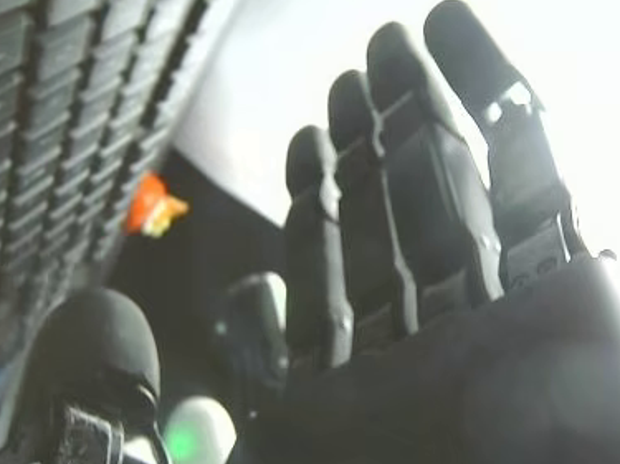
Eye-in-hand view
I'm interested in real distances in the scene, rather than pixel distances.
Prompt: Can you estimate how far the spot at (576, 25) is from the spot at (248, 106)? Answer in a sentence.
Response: The straight-line distance between the spot at (248, 106) and the spot at (576, 25) is 28.0 cm.

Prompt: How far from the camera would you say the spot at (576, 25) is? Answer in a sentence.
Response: Measured from the camera, the spot at (576, 25) is 38.7 cm away.

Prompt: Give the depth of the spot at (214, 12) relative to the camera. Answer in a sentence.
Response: The spot at (214, 12) is at a depth of 19.6 cm.

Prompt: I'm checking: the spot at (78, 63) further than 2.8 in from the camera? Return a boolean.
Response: true

